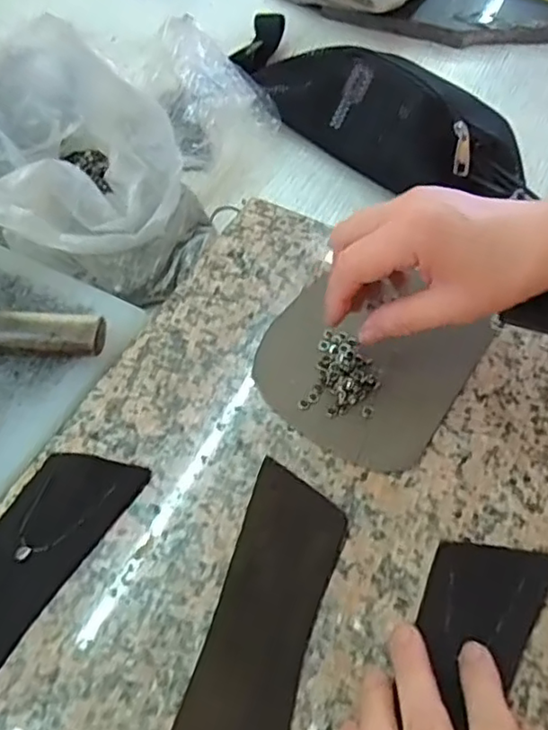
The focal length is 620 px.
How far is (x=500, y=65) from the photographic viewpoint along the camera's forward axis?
2.146 ft

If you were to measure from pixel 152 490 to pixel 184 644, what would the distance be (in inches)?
3.08

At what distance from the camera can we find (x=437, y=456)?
369mm

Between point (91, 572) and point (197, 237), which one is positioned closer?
point (91, 572)

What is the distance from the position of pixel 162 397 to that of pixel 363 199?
26.4 centimetres

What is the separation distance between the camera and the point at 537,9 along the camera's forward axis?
673 mm

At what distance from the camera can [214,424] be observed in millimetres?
379

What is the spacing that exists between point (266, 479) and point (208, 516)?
3.6 cm

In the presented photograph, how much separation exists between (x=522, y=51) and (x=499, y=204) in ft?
1.596

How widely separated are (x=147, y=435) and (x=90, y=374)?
0.056 meters

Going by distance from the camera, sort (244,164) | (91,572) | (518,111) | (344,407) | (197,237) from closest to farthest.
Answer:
(91,572) < (344,407) < (197,237) < (244,164) < (518,111)

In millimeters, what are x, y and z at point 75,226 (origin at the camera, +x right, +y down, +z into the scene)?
(-134, -97, 419)

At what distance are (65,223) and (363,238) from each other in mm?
217

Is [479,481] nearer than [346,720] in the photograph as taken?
No

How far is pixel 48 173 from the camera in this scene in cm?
41.0

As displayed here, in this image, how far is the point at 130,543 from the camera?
0.342 metres

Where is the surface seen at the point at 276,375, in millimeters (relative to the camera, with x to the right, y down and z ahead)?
(3, 3, 397)

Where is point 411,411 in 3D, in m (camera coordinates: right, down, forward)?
(0.085, 0.025, 0.383)

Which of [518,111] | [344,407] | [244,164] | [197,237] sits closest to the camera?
[344,407]

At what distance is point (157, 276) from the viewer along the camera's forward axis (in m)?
0.449

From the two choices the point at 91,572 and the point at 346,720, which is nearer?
the point at 346,720

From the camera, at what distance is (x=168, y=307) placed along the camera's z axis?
0.424m

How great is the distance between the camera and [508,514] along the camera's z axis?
352 millimetres
